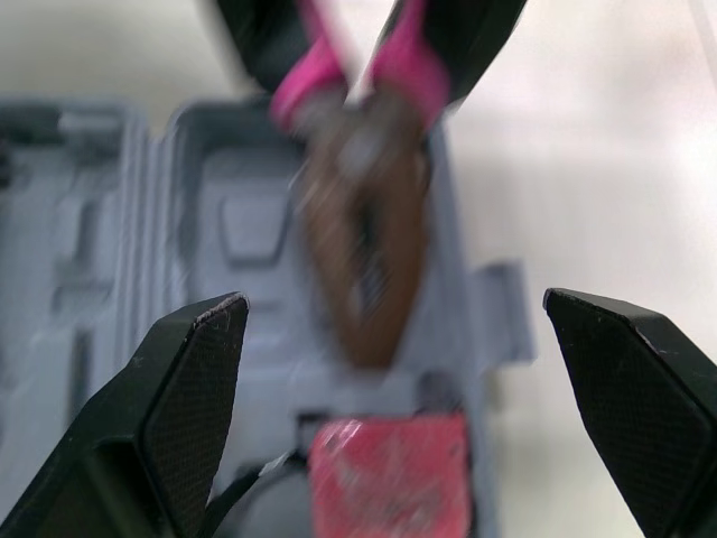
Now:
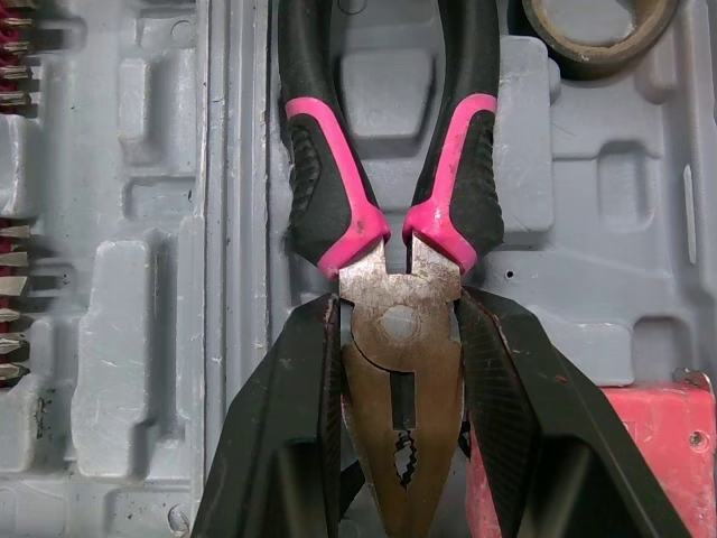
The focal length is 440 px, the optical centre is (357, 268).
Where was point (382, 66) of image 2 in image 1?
[251, 209]
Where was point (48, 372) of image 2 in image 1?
out of view
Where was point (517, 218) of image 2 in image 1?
hidden
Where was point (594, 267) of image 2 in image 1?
hidden
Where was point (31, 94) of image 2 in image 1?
out of view
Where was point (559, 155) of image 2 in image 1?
hidden
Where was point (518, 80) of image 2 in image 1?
hidden
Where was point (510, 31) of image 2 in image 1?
hidden
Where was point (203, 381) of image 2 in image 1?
hidden
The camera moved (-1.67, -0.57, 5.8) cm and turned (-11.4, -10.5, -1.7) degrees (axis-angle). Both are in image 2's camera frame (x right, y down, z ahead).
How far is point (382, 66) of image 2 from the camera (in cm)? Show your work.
Match in image 1: (251, 209)
Lens distortion: small
Without the rotation = (251, 209) rotated by (11.4, 10.5, 1.7) degrees = (334, 117)
Disparity in y = 117 − 66 = 51 px
Pixels from centre = 117 − 268 = -151 px
Depth = (focal length × move down − pixels from centre × move ahead) / disparity = (440 × (-0.57) − (-151) × 5.8) / 51 = (-250.8 − (-875.8)) / 51 = 625 / 51 = 12.3 cm
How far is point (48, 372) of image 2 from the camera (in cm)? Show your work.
Match in image 1: out of view, so can't triangulate
Depth by eye ≈ 12.3 cm
